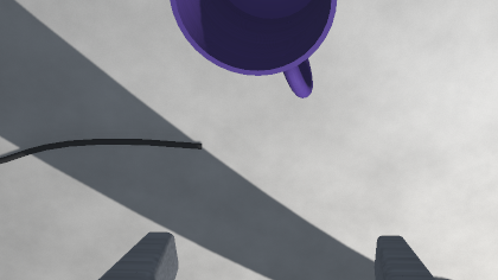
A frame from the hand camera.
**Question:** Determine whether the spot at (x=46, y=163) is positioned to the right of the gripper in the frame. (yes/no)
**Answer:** No.

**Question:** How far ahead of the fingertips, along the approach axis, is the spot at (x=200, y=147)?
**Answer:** About 26.0cm, forward only.

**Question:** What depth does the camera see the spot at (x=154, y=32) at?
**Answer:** It's 38.1cm away.

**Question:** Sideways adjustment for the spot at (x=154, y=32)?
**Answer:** 11.7cm to the left, roughly.

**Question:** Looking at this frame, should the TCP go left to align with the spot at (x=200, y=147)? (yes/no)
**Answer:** Yes.

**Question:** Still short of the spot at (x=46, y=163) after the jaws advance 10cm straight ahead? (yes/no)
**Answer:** Yes.

